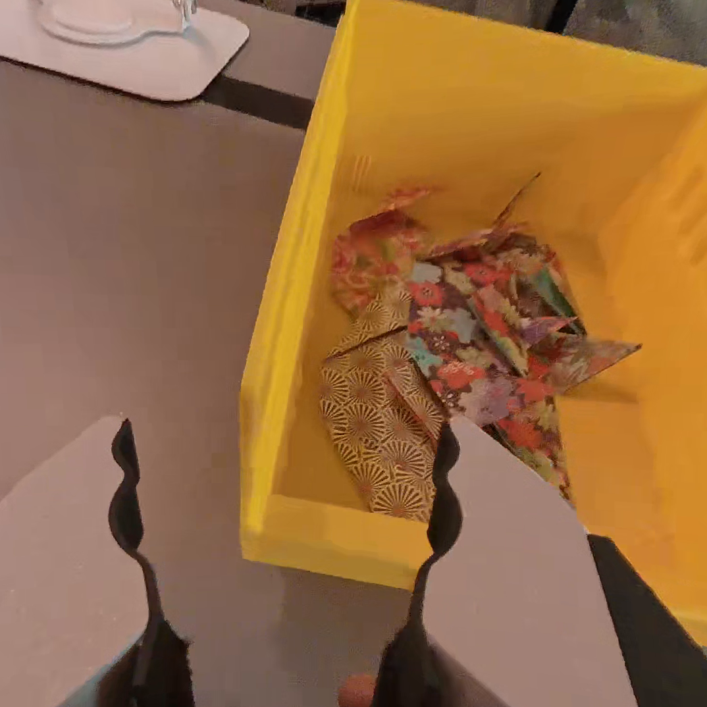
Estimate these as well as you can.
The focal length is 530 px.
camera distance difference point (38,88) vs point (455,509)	30.6 cm
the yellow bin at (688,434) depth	26.5 cm
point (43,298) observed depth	27.0 cm
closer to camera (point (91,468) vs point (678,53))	point (91,468)
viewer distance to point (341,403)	25.3 cm
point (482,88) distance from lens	35.2 cm
